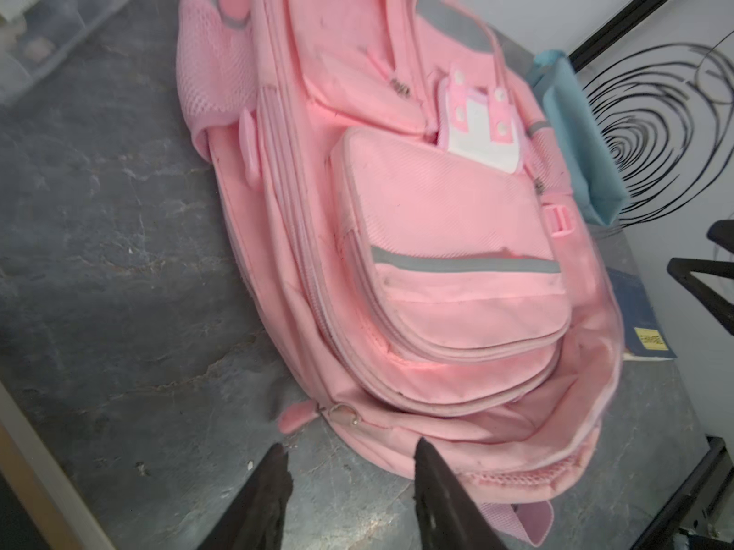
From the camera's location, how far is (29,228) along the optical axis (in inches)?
5.54

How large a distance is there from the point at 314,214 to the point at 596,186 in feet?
1.59

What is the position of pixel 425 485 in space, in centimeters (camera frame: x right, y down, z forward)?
(1.5, 5.2, 8.1)

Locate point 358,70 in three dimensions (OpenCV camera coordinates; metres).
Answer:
(-0.006, -0.131, 0.214)

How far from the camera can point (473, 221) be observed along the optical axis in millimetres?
229

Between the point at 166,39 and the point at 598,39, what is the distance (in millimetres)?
824

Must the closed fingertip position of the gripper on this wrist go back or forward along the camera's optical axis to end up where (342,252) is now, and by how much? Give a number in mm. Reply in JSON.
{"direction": "forward", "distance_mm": 68}

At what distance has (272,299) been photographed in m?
0.16

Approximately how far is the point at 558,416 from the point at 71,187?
316 millimetres

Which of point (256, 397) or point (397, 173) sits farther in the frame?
point (397, 173)

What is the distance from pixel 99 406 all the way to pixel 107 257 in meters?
0.07

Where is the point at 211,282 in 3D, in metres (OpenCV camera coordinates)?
(-0.093, 0.004, 0.178)

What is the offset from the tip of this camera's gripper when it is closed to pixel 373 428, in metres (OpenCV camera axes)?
(0.008, 0.017, 0.054)

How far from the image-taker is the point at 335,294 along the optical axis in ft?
0.50

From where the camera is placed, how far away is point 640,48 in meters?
0.64

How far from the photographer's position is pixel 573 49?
68.2 centimetres

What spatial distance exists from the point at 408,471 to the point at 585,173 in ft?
1.62

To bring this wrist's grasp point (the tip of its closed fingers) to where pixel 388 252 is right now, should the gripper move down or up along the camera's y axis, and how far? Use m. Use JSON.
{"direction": "up", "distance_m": 0.064}

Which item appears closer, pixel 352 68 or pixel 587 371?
pixel 352 68

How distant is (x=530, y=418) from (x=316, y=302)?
167 mm

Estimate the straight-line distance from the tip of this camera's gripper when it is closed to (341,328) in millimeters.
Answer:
63

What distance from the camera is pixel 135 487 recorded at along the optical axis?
0.13 meters

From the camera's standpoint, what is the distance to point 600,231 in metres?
0.54

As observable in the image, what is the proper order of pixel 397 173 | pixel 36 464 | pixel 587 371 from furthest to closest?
pixel 587 371
pixel 397 173
pixel 36 464

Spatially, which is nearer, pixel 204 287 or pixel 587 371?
pixel 204 287

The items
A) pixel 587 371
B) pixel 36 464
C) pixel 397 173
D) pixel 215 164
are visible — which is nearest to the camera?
pixel 36 464

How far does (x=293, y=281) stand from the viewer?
0.505 ft
